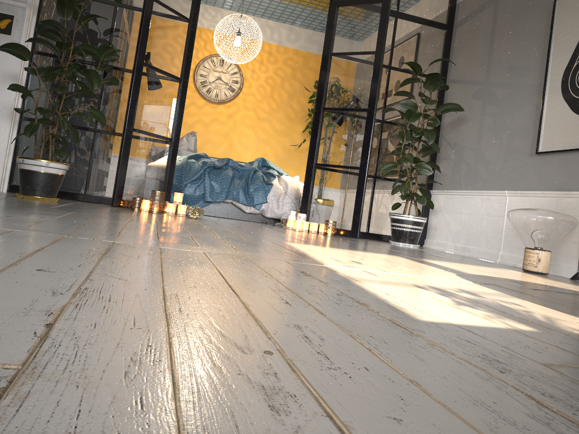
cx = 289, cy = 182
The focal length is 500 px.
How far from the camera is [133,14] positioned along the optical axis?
4.51 m

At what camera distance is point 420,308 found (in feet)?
4.18

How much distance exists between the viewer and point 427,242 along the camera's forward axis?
17.1 feet

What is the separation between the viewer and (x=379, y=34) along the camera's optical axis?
4710 millimetres

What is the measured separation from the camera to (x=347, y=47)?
4876 millimetres

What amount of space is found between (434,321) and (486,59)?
164 inches

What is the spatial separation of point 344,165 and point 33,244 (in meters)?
3.59

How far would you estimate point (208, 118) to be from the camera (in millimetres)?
7318

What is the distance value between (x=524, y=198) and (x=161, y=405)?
4000mm

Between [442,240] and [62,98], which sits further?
[442,240]

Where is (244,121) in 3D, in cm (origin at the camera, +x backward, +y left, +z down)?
(-746, 67, -91)

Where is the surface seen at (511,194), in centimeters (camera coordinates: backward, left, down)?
(-408, -182, 10)

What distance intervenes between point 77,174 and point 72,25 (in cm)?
131

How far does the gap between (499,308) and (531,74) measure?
127 inches

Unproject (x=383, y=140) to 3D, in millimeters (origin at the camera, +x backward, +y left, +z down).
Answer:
(-5147, -963, -436)

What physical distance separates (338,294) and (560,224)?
2.49 meters

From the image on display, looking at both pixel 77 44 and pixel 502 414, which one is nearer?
pixel 502 414

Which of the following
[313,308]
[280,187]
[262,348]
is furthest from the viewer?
[280,187]

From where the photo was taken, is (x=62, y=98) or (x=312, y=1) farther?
(x=312, y=1)

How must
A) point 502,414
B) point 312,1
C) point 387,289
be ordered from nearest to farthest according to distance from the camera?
point 502,414, point 387,289, point 312,1

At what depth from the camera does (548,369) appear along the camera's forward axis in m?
0.84

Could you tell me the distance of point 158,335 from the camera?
71 cm

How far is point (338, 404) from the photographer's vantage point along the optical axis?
55 centimetres
